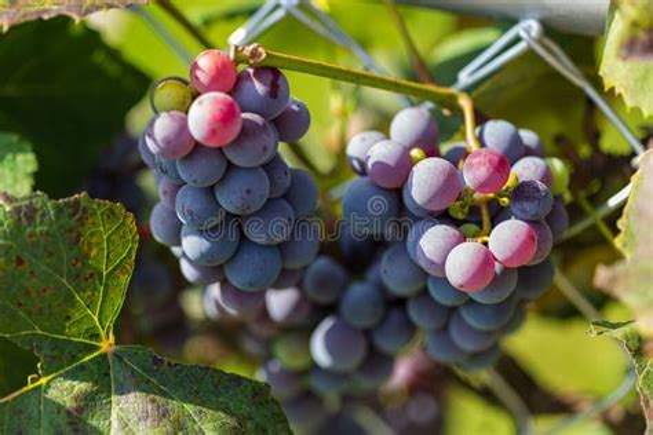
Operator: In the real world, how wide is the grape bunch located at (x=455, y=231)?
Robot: 2.6 inches
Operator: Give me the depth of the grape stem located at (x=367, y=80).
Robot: 18.7 inches
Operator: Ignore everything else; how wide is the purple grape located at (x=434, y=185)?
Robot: 0.7 inches
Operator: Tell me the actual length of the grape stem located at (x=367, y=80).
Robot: 3.0 inches
